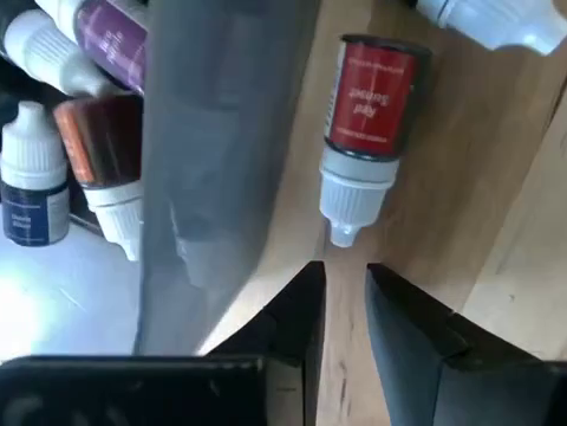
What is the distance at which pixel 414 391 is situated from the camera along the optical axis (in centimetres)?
6.9

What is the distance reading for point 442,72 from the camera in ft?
0.273

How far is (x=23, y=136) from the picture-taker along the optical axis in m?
0.122

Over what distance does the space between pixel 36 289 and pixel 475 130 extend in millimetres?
183

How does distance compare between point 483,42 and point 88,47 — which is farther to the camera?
point 88,47

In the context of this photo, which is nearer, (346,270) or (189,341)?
(346,270)

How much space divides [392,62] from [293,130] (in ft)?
0.126

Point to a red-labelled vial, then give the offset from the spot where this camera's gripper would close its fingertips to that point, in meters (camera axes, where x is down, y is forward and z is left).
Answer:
(364,134), offset (-0.036, -0.030, 0.003)

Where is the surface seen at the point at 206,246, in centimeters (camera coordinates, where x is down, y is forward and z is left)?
(1.1, 12.7, 2.5)

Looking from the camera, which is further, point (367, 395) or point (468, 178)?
point (367, 395)

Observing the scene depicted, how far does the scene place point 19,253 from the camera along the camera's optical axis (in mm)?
169

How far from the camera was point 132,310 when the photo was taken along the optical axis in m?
0.157

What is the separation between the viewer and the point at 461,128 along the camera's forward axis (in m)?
0.086

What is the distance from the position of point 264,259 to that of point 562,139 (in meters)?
0.087

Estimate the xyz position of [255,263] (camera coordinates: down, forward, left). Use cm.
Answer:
(1.6, 12.5, 0.9)

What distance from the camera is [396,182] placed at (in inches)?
3.81

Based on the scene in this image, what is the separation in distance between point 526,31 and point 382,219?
0.176 feet

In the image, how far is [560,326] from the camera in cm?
9.0
